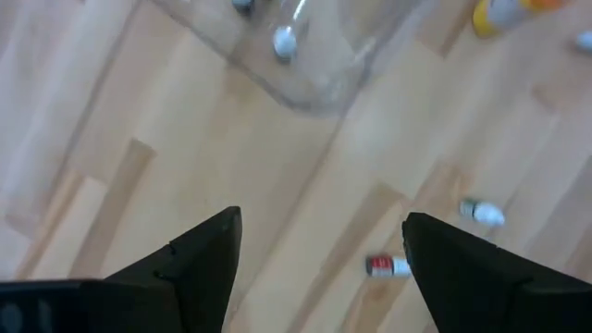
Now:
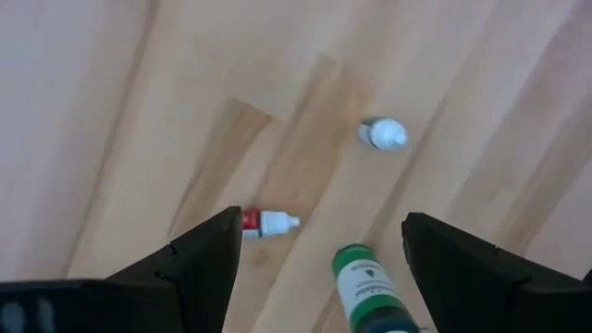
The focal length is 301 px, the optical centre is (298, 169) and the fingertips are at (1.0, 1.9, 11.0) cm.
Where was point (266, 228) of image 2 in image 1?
[396, 269]
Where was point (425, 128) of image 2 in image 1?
[504, 205]
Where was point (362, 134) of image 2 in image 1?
[463, 210]
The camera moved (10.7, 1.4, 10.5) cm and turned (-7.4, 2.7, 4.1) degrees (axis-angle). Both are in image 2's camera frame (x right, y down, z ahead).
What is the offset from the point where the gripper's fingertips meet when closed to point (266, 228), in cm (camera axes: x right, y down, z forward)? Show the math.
Match in image 1: (396, 269)
Lens distortion: small
With the camera's turn undone = (396, 269) rotated by (7.4, -2.7, -4.1) degrees = (383, 220)
Parallax in x = 383 - 266 = 117 px
Pixels from centre = 383 - 298 = 85 px
Depth = (focal length × move right - pixels from centre × move ahead) / parallax = (301 × 10.7 - 85 × 10.5) / 117 = (3220.7 - 892.5) / 117 = 2328.2 / 117 = 19.9 cm
Right of the camera = (x - centre x) × depth / focal length = (266 - 298) × 19.9 / 301 = -2.1 cm
Down from the camera = (y - centre y) × depth / focal length = (228 - 169) × 19.9 / 301 = 3.9 cm
From the fingertips = (right, down, depth) - fingertips = (-2.1, 3.9, 19.9) - (1.0, 1.9, 11.0) = (-3.1, 2.0, 8.9) cm
Would the fingertips close on that exact spot? no
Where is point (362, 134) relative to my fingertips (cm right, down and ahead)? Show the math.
Match in image 1: (463, 210)
Lens distortion: small
With the camera's turn undone = (463, 210) rotated by (7.4, -2.7, -4.1) degrees = (445, 159)
Parallax in x = 445 - 362 = 83 px
Pixels from centre = 445 - 298 = 147 px
Depth = (focal length × move right - pixels from centre × move ahead) / parallax = (301 × 10.7 - 147 × 10.5) / 83 = (3220.7 - 1543.5) / 83 = 1677.2 / 83 = 20.2 cm
Right of the camera = (x - centre x) × depth / focal length = (362 - 298) × 20.2 / 301 = 4.3 cm
Down from the camera = (y - centre y) × depth / focal length = (134 - 169) × 20.2 / 301 = -2.3 cm
From the fingertips = (right, down, depth) - fingertips = (4.3, -2.3, 20.2) - (1.0, 1.9, 11.0) = (3.3, -4.2, 9.2) cm
Would the fingertips close on that exact spot? no
